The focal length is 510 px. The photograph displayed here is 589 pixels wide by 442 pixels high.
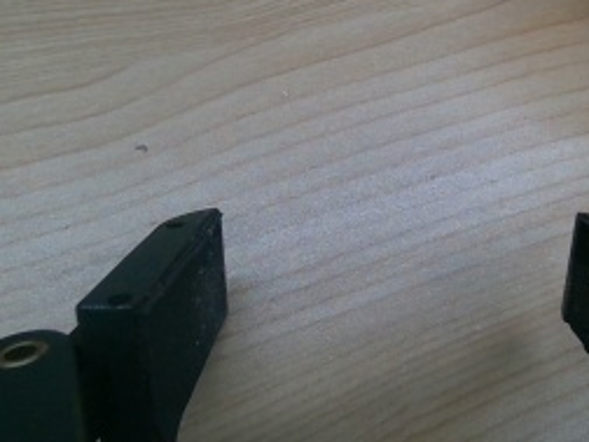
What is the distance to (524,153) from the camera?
12.7 cm

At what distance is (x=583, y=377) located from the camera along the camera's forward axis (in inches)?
4.07

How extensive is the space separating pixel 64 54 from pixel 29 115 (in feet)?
0.07

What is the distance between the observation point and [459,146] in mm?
127

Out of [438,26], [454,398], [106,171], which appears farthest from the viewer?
[438,26]

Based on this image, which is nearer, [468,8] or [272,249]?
[272,249]

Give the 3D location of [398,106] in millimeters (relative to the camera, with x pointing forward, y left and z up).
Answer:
(132, -28, 30)

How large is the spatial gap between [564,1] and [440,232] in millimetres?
95

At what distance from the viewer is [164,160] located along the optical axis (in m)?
0.12

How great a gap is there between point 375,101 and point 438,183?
0.093 ft

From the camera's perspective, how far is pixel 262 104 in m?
0.13

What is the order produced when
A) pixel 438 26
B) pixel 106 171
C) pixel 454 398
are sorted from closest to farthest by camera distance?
pixel 454 398 < pixel 106 171 < pixel 438 26

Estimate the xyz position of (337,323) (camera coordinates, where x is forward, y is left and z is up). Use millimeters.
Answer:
(108, -9, -22)

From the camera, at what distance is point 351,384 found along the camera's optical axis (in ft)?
0.34

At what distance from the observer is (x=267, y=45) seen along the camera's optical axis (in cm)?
13.9

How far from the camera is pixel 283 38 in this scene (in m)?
0.14

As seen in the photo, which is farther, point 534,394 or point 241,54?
point 241,54

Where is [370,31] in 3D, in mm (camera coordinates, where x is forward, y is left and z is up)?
(143, -22, 54)

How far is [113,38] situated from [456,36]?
95mm

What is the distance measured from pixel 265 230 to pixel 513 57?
0.09 meters

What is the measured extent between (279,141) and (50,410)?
0.08 metres

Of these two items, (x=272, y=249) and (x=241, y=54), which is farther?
(x=241, y=54)

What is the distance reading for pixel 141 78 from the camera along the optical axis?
134 millimetres
